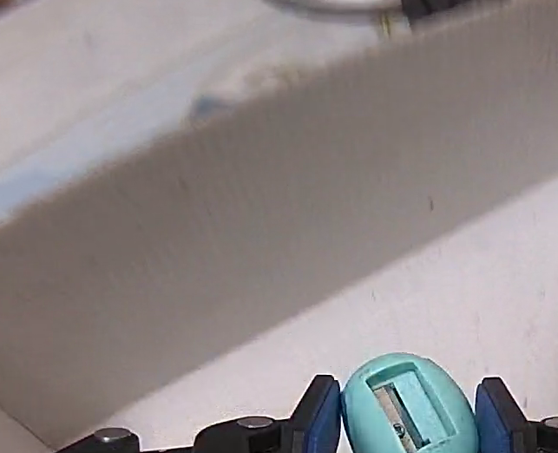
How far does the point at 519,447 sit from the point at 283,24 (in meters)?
0.345

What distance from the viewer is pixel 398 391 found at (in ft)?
0.449

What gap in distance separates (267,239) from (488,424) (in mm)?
122

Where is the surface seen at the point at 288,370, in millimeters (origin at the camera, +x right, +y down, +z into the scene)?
(3, 56, 251)

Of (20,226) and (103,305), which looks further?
(103,305)

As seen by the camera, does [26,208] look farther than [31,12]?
No

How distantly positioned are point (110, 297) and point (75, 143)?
0.176 meters

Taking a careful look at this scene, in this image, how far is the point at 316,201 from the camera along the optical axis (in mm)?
225

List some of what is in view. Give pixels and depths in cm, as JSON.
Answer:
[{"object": "sharpener", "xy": [410, 440], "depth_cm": 12.9}]

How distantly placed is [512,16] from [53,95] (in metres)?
0.288

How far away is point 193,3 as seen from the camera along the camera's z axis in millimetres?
431

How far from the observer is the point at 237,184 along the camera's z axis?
0.665 feet

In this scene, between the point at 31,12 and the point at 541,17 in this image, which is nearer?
the point at 541,17

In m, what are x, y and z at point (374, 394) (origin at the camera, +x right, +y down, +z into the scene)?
(0.020, 0.037, 0.138)

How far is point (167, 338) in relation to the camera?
0.234 metres

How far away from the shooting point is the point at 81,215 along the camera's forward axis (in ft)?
0.593

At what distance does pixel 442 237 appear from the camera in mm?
277

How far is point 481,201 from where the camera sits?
0.274m
